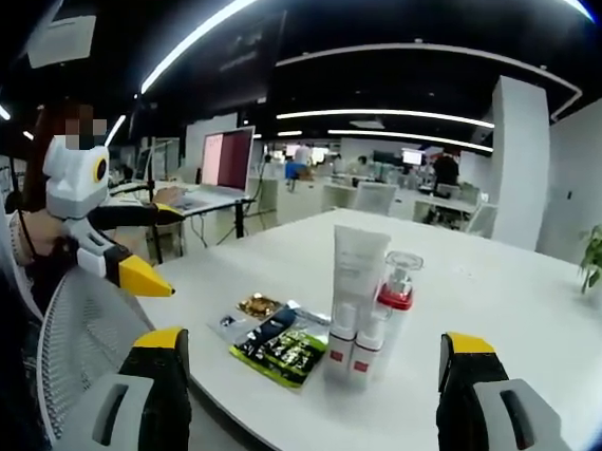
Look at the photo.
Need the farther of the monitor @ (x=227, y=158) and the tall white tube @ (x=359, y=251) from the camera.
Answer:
I'd go with the monitor.
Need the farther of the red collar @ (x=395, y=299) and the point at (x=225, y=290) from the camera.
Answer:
I'd go with the point at (x=225, y=290).
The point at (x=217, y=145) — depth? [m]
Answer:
About 0.835 meters.
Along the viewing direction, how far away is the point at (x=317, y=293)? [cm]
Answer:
The point at (x=317, y=293) sits about 44.3 centimeters away.
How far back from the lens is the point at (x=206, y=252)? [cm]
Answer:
Its depth is about 60.9 centimeters.
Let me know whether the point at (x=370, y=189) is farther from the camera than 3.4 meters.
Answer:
No.
